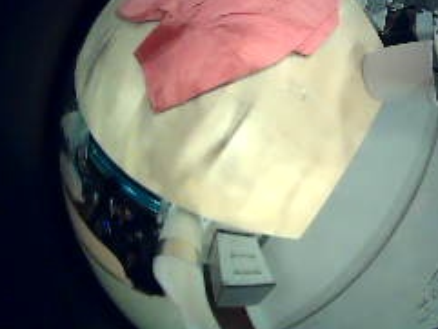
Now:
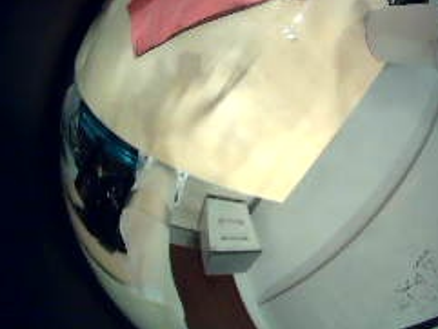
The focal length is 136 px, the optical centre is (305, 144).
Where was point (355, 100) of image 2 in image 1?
[358, 139]
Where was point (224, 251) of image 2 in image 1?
[237, 285]
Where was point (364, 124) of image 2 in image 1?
[368, 153]
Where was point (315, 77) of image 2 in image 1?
[322, 126]
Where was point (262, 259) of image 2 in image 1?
[276, 291]
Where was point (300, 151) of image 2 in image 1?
[313, 192]
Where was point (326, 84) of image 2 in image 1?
[332, 131]
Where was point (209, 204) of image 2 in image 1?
[219, 239]
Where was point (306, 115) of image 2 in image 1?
[316, 160]
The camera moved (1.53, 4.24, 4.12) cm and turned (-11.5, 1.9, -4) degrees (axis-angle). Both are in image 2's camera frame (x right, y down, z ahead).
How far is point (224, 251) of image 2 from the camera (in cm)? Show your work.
In image 1: (237, 285)
Lens distortion: too large to triangulate
Depth ≈ 67.0 cm
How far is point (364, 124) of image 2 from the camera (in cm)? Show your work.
In image 1: (368, 153)
Lens distortion: small
Without the rotation = (368, 153) rotated by (11.5, -1.9, 4) degrees = (363, 130)
Parallax in y = 130 − 124 = 6 px, too small to triangulate
Depth ≈ 84.5 cm
